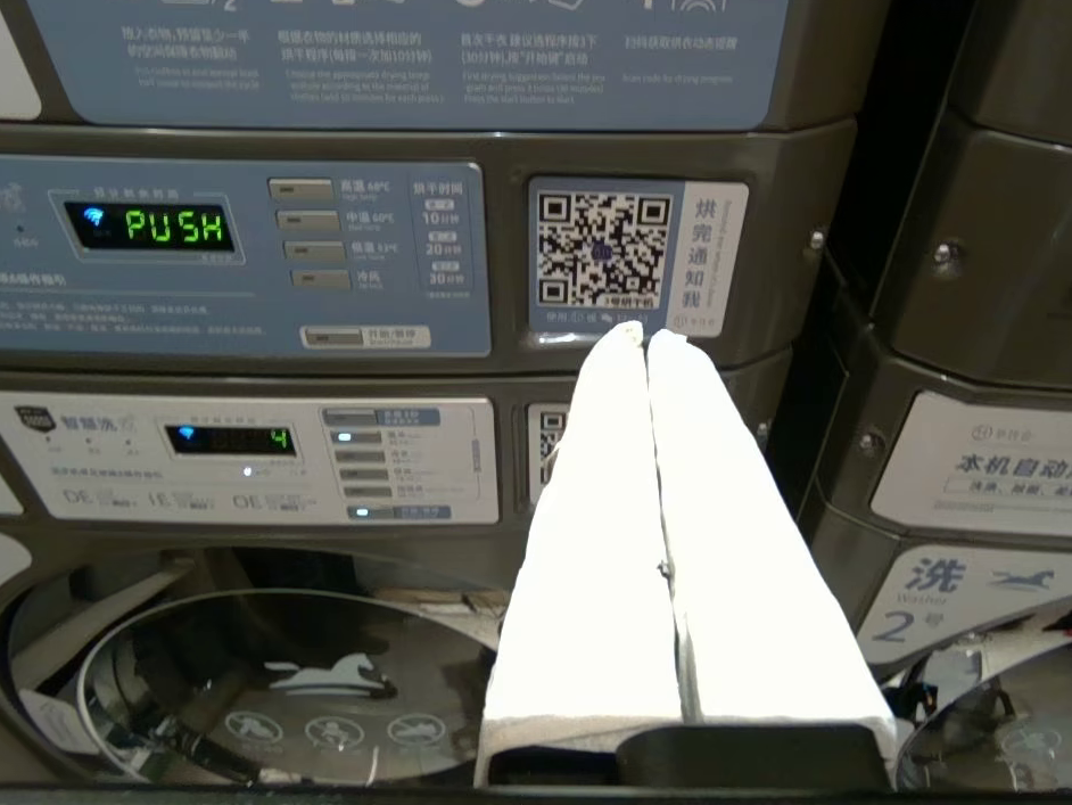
Does the QR sticker span less than 150 mm in width?
A: Yes B: No
Answer: A
Keeping the label reading LG Commercial Dryer where it is, which way must the QR sticker be moved to reach it, right or left?
A: left B: right
Answer: B
To reach the QR sticker, which vertical direction in the picture must the label reading LG Commercial Dryer travel?
A: up B: down
Answer: A
